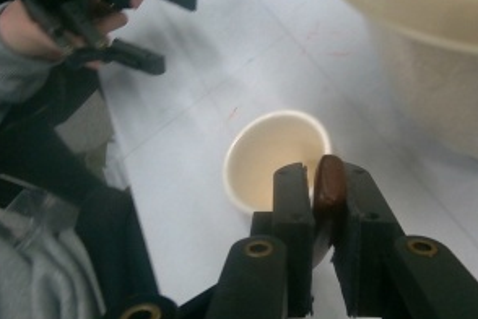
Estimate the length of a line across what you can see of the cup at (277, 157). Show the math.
Actual size ≈ 6.4 cm
Endpoints: (223, 181), (329, 136)
Apparent size = √((329 − 223)² + (181 − 136)²) = 115 px
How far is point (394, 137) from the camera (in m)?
0.24
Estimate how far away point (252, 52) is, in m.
0.33
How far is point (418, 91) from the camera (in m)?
0.17
